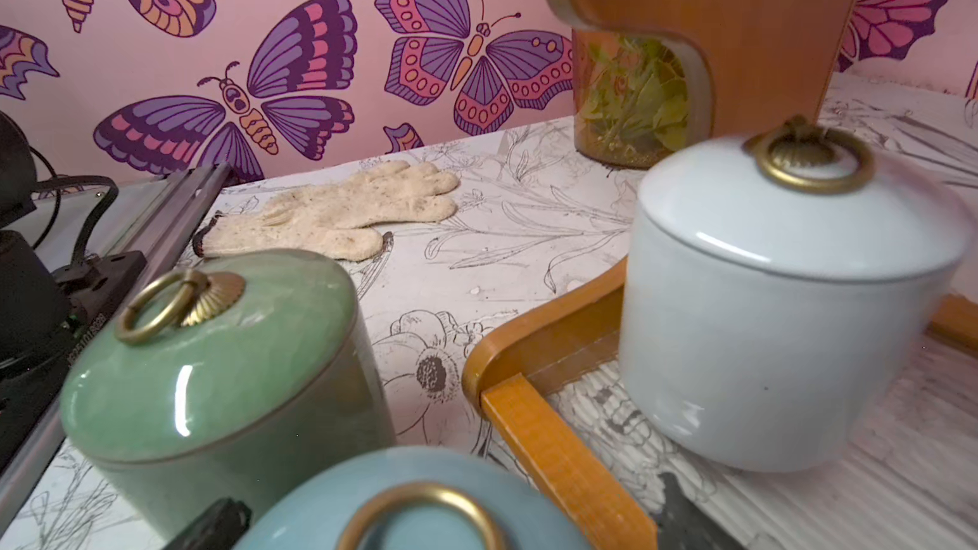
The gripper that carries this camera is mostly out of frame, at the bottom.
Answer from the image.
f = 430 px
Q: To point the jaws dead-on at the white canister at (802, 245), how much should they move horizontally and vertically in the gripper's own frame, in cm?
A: Shift 8.1 cm to the right and 5.1 cm up.
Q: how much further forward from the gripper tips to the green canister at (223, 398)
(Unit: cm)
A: Around 1.5 cm forward.
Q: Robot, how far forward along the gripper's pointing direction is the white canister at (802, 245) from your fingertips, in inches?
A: I'd say 1.2 in.
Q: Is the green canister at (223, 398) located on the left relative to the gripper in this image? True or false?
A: true
